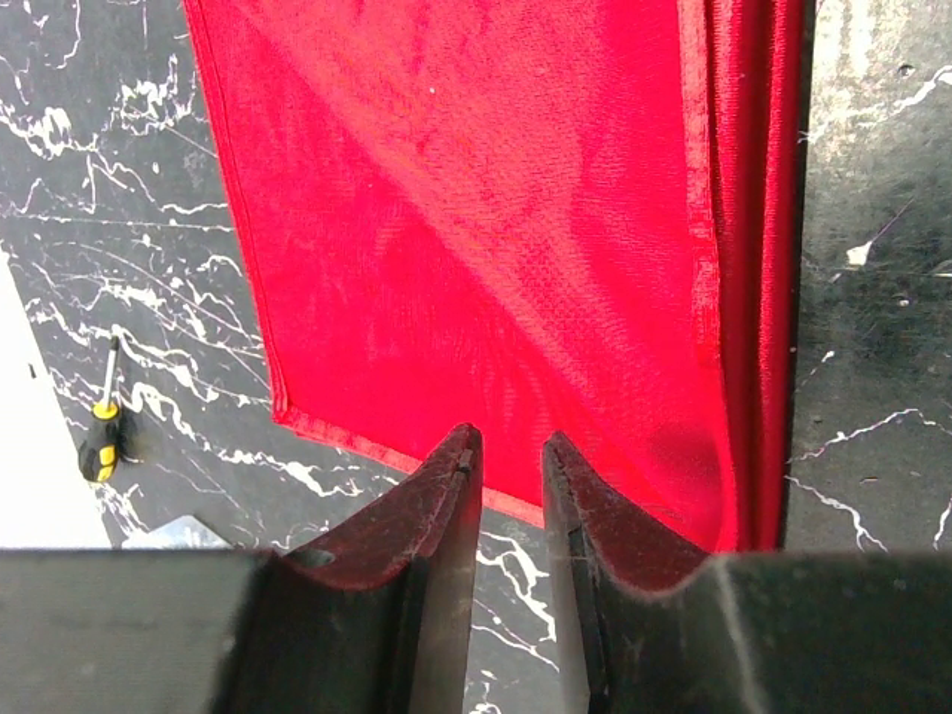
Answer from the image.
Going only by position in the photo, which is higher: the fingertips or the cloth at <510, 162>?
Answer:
the cloth at <510, 162>
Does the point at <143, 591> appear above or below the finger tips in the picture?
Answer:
below
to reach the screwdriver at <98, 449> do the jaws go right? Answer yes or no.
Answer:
no
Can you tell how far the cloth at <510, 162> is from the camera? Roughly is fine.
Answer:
0.19 m
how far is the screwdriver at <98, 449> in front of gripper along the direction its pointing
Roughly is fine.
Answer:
0.17 m
